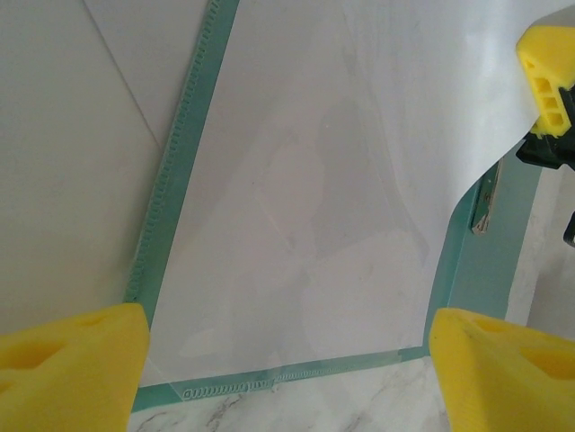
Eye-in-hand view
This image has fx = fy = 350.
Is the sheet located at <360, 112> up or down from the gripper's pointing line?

It's up in the gripper's frame.

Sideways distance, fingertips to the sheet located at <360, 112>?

Roughly 0.031 m to the right.

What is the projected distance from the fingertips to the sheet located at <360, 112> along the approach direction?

The sheet located at <360, 112> is 0.096 m ahead.

